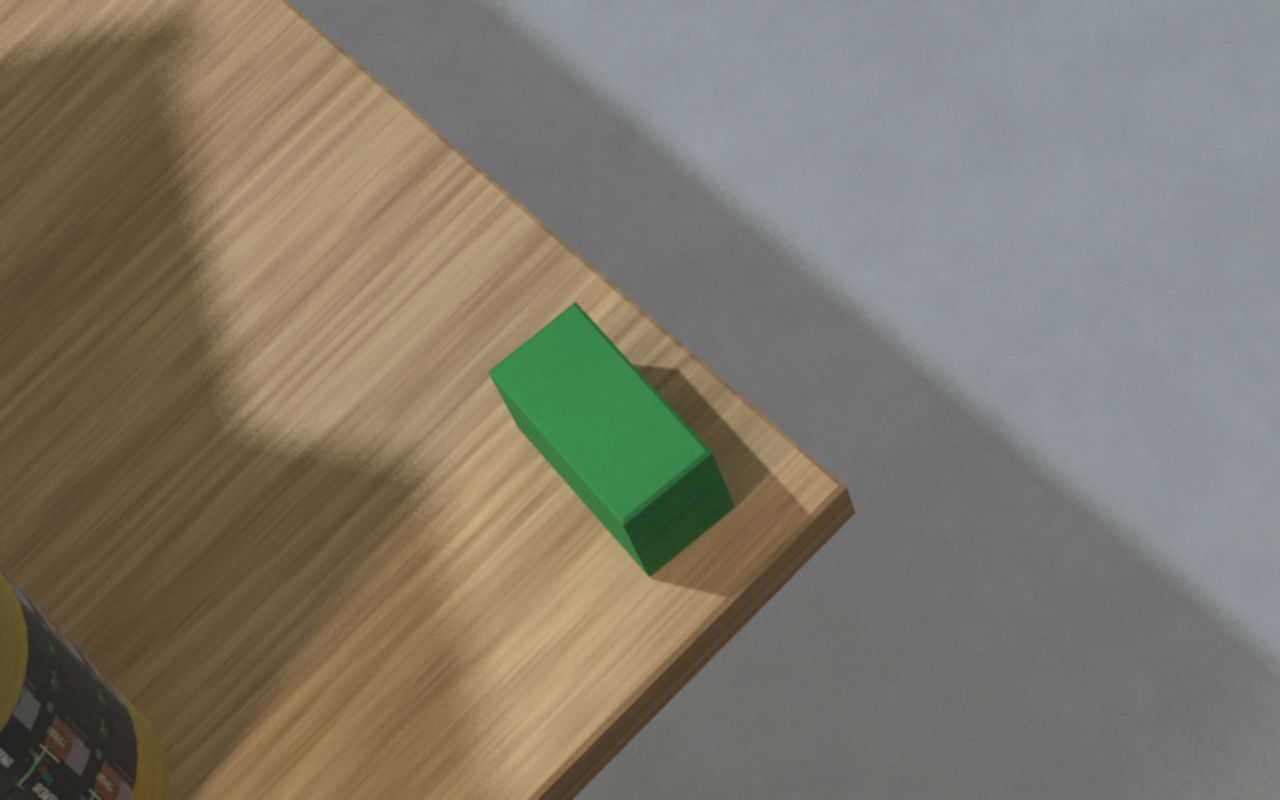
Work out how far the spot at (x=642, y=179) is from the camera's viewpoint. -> 2.30 m
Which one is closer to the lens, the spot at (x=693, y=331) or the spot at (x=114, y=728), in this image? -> the spot at (x=114, y=728)
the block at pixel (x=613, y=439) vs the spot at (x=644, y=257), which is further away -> the spot at (x=644, y=257)
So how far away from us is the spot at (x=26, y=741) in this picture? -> 1.15 m
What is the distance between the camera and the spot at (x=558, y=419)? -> 1.25 m
